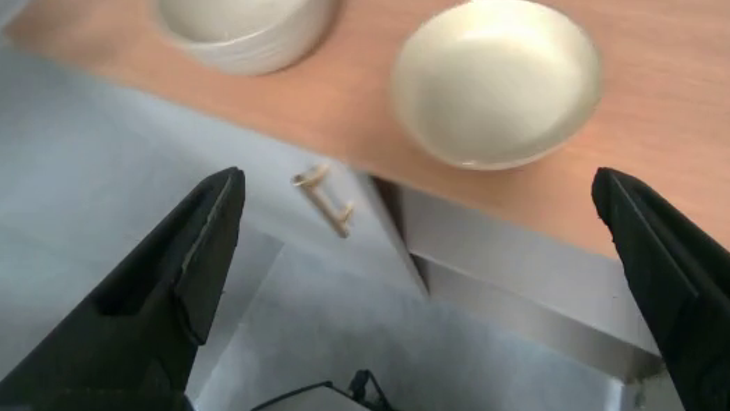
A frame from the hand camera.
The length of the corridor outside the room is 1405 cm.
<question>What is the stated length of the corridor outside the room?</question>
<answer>1405 cm</answer>
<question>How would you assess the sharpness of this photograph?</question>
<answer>The photograph is somewhat blurry and lacks fine detail.</answer>
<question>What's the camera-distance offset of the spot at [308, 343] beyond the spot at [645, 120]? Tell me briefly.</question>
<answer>80.4 centimetres more distance.</answer>
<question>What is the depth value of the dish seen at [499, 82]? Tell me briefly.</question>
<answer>Roughly 29.7 centimetres.</answer>
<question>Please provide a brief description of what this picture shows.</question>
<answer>The picture shows pale bowls on a wood-toned countertop above a light-coloured cabinet with a gold-toned handle, with dark gripper fingers at the sides of the view.</answer>
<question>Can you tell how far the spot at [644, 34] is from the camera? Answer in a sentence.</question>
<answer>It's roughly 28.7 centimetres from the lens.</answer>
